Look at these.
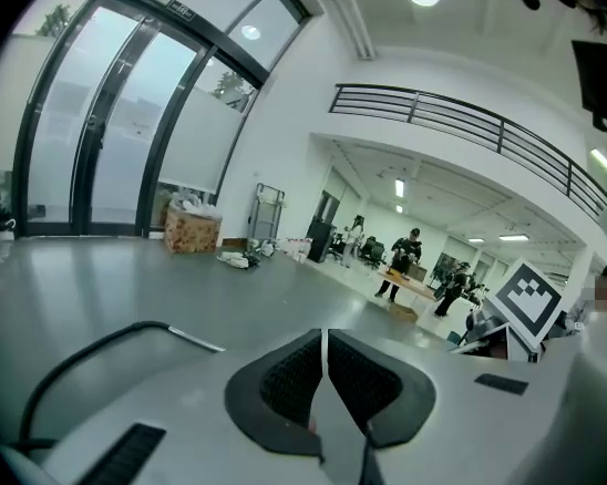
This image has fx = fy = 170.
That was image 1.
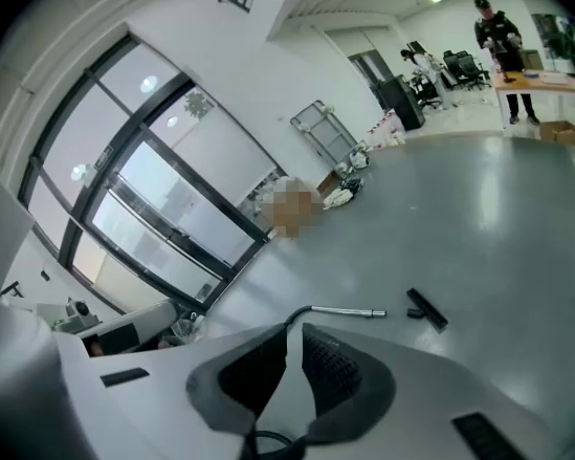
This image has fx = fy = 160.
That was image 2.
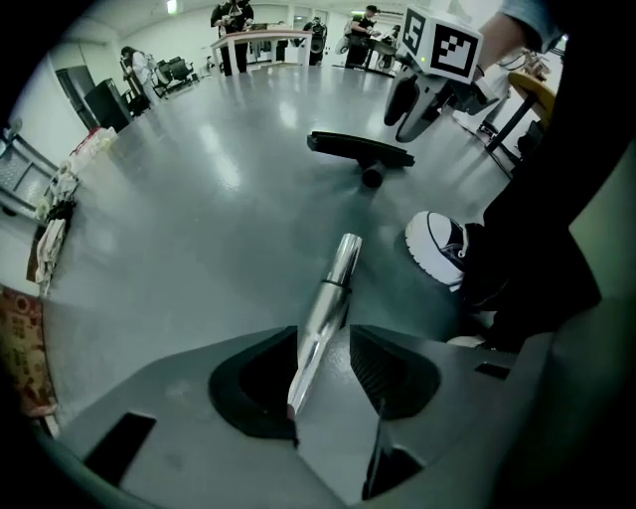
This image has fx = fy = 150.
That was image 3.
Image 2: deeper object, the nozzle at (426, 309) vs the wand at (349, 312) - The wand
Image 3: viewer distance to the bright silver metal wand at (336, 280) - 0.20 meters
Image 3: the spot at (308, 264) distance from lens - 0.22 meters
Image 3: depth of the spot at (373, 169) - 0.24 meters
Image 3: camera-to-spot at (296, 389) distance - 0.15 meters
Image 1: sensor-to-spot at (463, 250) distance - 4.43 meters
